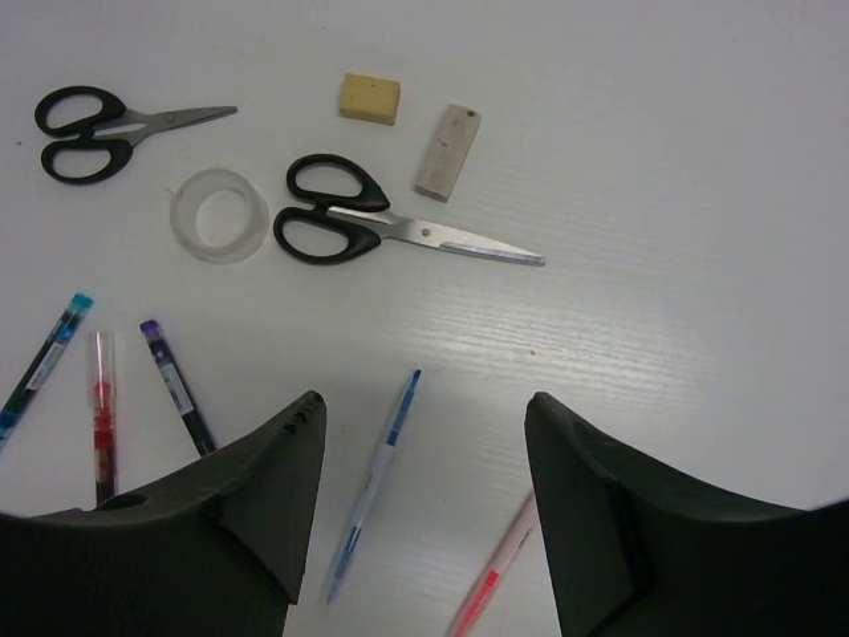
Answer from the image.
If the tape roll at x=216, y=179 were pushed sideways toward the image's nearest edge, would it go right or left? left
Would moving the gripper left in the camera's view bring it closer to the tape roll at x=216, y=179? yes
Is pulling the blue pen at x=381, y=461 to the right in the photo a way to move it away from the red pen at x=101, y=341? yes
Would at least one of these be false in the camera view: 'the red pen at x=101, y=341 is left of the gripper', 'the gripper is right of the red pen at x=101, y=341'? no
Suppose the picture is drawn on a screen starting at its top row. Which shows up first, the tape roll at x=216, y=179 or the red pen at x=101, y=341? the tape roll
